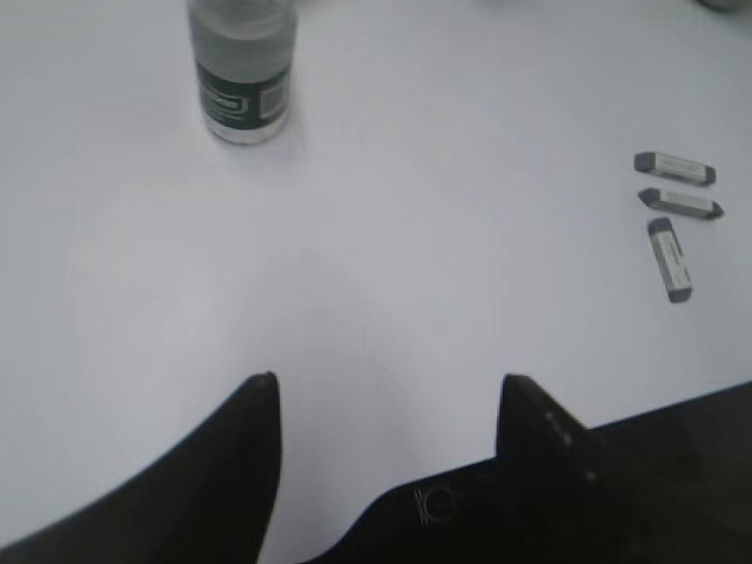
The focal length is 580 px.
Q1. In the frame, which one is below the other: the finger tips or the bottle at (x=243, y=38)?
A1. The finger tips

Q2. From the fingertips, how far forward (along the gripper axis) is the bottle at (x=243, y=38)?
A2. Around 22.4 centimetres

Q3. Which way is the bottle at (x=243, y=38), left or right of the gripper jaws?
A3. Left

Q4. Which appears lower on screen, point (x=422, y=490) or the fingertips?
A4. Point (x=422, y=490)

